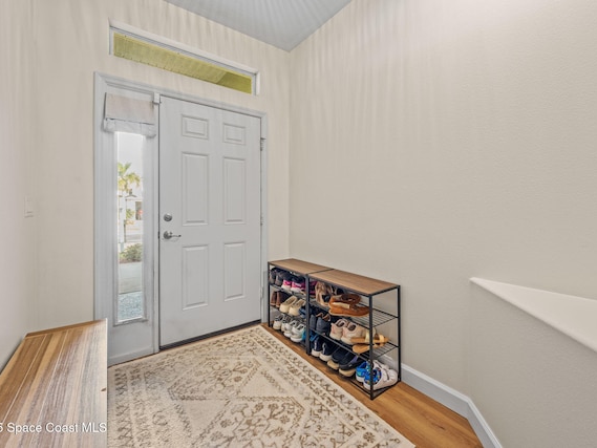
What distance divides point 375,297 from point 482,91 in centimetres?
145

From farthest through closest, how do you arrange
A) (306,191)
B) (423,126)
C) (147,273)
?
(306,191) → (147,273) → (423,126)

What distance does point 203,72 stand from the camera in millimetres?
2613

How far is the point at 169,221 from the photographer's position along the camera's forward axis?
2397 millimetres

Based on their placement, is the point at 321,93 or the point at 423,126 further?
the point at 321,93

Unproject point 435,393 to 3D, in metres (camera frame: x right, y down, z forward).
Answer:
(0.84, 1.03, 1.75)

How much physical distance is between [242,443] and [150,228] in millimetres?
1649

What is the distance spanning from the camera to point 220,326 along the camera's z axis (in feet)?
8.78

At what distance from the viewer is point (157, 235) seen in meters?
2.35

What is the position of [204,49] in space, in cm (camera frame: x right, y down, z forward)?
(-83, -153, 254)

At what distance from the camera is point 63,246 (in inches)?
78.3

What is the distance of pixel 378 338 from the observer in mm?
2022

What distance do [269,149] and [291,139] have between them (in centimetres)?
27

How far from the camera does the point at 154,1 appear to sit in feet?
7.55

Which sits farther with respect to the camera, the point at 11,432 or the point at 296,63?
the point at 296,63

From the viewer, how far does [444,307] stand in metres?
1.72

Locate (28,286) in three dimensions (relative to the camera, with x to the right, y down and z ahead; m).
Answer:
(-1.66, 0.39, 1.79)

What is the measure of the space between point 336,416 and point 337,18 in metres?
2.95

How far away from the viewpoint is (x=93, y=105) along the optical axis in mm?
2071

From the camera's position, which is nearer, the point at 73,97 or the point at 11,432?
the point at 11,432

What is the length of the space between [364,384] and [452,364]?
1.80 ft

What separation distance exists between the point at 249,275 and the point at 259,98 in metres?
1.76

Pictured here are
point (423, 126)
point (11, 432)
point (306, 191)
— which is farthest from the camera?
point (306, 191)
